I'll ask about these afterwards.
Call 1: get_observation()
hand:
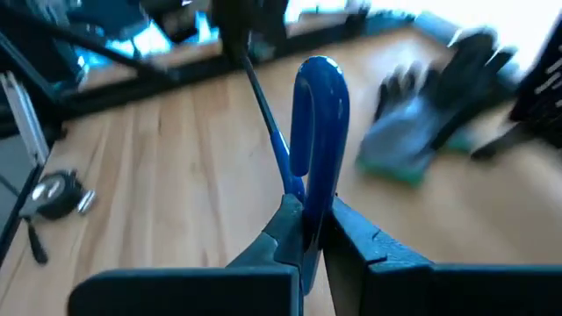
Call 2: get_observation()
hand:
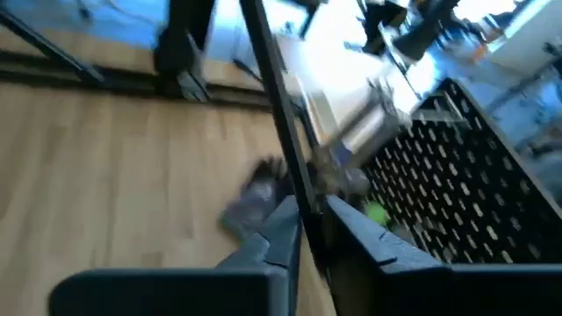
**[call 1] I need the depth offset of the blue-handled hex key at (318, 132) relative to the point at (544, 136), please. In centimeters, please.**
around -24.4 centimeters

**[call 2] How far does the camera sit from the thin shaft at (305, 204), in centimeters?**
around 9.5 centimeters

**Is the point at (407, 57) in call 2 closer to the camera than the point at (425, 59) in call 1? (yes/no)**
no

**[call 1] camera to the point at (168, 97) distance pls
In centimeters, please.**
around 54.0 centimeters

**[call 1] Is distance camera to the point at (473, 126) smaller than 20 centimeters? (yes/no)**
no

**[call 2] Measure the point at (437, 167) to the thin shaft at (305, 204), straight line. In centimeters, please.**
around 30.4 centimeters

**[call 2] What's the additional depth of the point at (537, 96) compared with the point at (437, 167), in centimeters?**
around 277.7 centimeters

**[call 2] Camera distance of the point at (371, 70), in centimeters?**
around 126.7 centimeters

